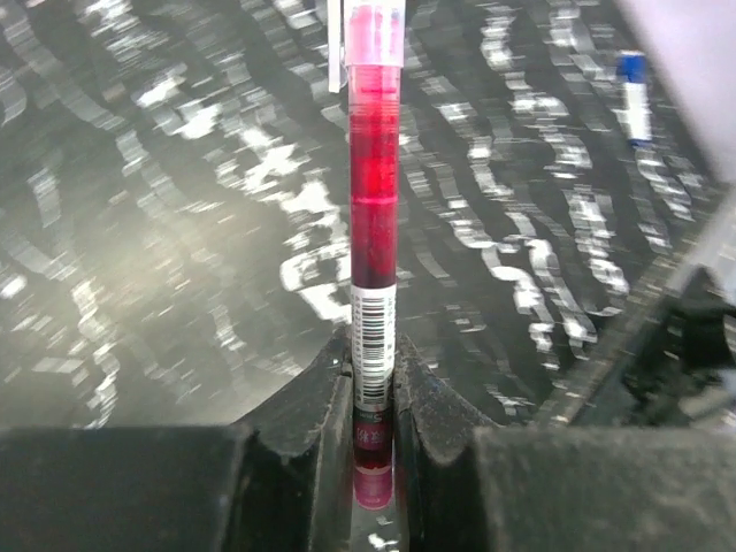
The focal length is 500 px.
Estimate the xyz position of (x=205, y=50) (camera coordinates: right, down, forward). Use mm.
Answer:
(-106, -147, 325)

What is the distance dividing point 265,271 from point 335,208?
0.07 metres

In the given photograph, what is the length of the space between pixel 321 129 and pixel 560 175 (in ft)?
0.80

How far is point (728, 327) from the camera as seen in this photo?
1.422 ft

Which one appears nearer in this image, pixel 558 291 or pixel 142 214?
pixel 142 214

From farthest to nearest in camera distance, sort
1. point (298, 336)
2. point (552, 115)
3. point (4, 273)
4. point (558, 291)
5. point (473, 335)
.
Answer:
point (552, 115) → point (558, 291) → point (473, 335) → point (298, 336) → point (4, 273)

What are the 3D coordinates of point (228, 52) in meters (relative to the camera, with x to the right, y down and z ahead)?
(-0.093, -0.149, 0.333)

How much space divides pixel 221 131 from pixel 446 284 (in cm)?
19.2

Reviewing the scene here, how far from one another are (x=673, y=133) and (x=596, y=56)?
0.14 meters

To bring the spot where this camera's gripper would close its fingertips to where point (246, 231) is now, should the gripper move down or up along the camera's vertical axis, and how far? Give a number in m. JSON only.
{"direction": "up", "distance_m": 0.047}

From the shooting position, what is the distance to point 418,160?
0.39m

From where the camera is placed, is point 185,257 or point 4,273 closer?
point 4,273

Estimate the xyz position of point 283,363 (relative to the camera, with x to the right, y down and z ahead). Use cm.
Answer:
(-5.2, 5.4, 30.7)

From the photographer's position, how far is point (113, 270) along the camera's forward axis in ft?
0.90

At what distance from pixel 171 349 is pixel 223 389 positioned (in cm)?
3.7

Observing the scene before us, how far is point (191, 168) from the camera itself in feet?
1.00

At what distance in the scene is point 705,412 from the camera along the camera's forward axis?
496 mm

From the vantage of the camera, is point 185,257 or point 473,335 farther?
point 473,335

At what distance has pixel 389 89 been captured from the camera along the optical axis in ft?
0.31

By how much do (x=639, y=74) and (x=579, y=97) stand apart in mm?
129

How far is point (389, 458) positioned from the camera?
11.5 cm

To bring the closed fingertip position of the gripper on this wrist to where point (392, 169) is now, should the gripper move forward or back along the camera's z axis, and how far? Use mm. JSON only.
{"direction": "back", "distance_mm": 47}

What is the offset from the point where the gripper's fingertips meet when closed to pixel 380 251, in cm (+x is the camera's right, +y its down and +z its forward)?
(0.1, -2.4, -4.5)

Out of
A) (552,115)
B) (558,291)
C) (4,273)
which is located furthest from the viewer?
(552,115)

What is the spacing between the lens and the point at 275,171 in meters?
0.33

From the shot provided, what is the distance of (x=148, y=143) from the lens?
0.30 meters

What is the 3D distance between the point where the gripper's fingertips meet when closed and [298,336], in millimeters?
174
